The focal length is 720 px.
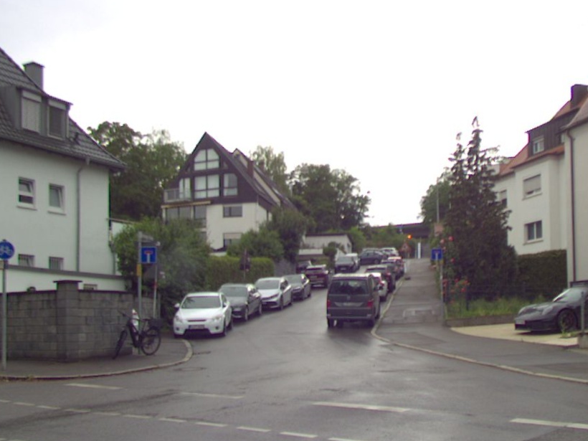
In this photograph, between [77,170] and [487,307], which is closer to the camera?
[487,307]

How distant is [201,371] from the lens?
639 inches

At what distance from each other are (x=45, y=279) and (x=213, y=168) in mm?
47048

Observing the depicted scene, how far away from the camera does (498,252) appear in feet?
102

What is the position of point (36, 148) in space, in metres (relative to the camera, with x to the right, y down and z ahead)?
(-9.79, -2.59, 27.93)

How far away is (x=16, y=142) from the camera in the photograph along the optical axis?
27265 millimetres

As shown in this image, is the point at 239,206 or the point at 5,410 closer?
the point at 5,410

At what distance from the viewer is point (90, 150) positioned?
102 feet

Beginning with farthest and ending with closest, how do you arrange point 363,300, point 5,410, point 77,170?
point 77,170, point 363,300, point 5,410

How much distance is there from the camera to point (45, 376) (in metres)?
15.2

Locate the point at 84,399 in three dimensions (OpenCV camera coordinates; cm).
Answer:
(-355, 297, 1201)

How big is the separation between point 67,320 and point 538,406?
11.8m

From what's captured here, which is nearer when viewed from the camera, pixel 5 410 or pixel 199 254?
pixel 5 410

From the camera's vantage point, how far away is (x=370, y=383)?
12.6m

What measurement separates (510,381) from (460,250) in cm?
1920

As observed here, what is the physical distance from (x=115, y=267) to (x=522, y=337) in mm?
18204

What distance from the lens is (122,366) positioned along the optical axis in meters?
16.6

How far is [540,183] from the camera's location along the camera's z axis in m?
44.7

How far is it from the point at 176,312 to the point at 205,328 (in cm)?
432

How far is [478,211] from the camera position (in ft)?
104

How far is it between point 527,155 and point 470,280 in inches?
861

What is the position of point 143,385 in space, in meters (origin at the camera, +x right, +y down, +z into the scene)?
(-2.95, 3.15, 13.90)

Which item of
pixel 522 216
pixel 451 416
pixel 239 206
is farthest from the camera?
pixel 239 206
